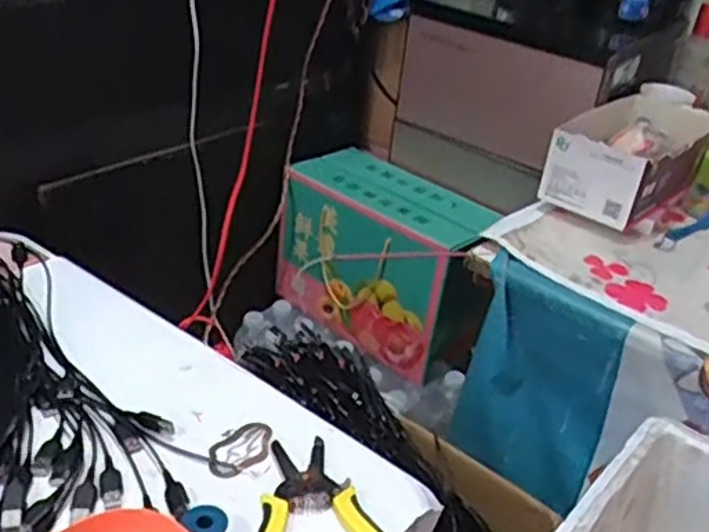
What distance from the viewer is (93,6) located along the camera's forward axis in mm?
885

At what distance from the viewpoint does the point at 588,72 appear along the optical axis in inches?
37.49

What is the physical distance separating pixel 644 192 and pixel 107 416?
0.657 meters

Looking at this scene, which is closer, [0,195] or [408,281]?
[0,195]

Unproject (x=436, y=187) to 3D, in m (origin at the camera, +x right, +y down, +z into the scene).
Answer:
(0.122, -0.118, 1.159)

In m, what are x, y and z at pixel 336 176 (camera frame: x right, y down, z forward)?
(-0.027, -0.136, 1.175)

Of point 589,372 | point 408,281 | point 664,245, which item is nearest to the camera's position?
point 589,372

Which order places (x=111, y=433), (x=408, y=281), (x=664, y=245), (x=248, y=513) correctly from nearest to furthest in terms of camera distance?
(x=248, y=513)
(x=111, y=433)
(x=664, y=245)
(x=408, y=281)

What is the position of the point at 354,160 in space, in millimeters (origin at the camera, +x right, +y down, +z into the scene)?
(0, -163, 1205)

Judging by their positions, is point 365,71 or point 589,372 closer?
point 589,372

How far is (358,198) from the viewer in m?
1.127

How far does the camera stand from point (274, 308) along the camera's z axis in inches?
49.90

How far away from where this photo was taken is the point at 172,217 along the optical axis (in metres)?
1.036

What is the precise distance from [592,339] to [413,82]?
50.5cm

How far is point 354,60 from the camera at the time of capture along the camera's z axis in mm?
1185

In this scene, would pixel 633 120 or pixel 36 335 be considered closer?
pixel 36 335

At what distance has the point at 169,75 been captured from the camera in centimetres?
95.2

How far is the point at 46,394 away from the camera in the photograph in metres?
0.623

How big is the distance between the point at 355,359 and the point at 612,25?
575 millimetres

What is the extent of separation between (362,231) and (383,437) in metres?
0.305

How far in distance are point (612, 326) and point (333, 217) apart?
1.562 feet

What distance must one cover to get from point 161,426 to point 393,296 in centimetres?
54.7

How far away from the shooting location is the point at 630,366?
2.652 ft
